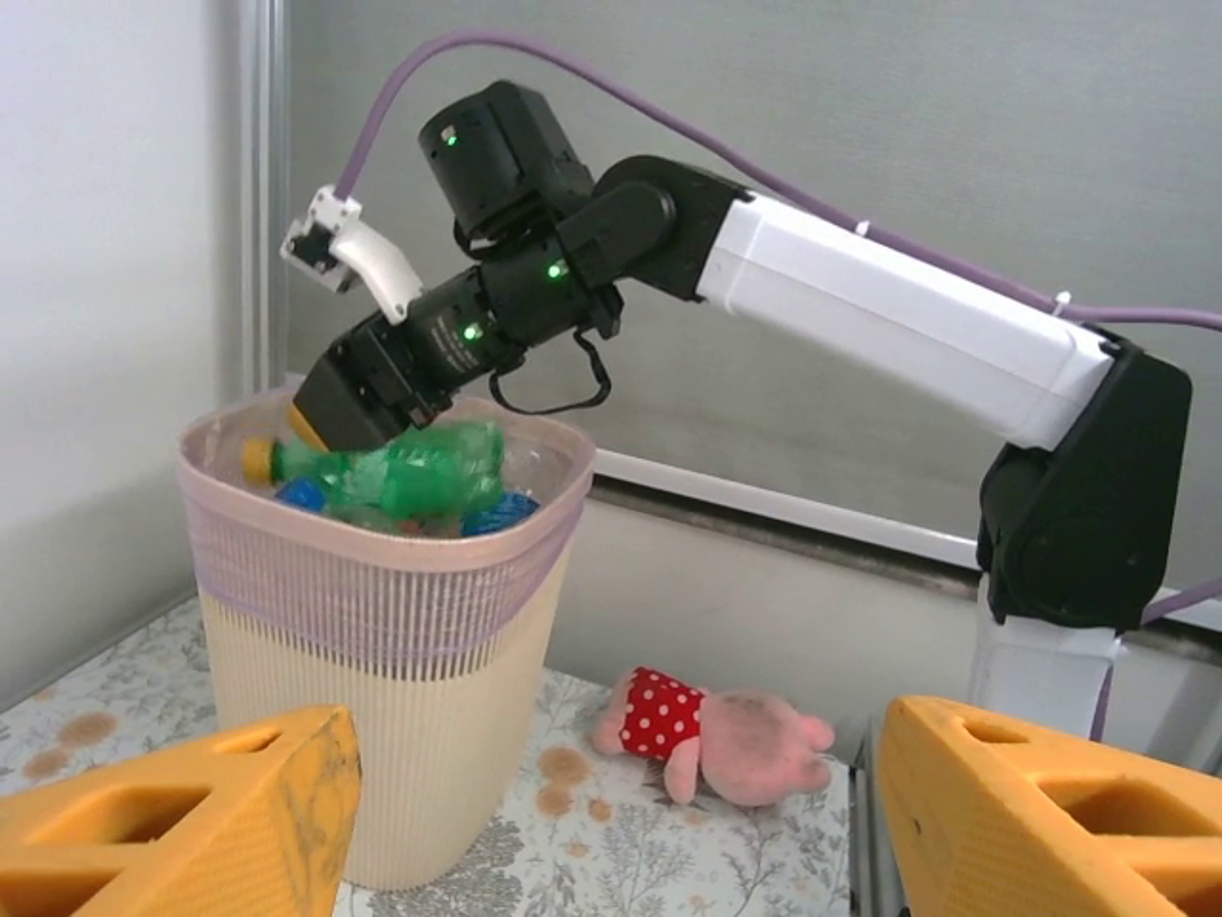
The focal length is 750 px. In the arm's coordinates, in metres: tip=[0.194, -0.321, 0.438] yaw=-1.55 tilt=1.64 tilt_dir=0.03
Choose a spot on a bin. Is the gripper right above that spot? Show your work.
Bin: pixel (384, 690)
Spot straight below the gripper: below the picture
Error right in the picture: about -0.110 m
Error up in the picture: about 0.307 m
Picture right, in the arm's axes = (cos(yaw), sin(yaw)) = (cos(-1.55), sin(-1.55)) = (0.021, -1.000)
Picture up, in the arm's axes = (-sin(yaw), cos(yaw)) = (1.000, 0.021)
Move = error right * picture right + error up * picture up = -0.110 * (0.021, -1.000) + 0.307 * (1.000, 0.021) = (0.305, 0.116) m
Goal = tip + move = (0.194, -0.321) + (0.305, 0.116) = (0.499, -0.205) m
Length of the move = sqrt(0.305^2 + 0.116^2) = 0.326 m
Lined up (within 0.02 m)? 0.326 >= 0.02, so no
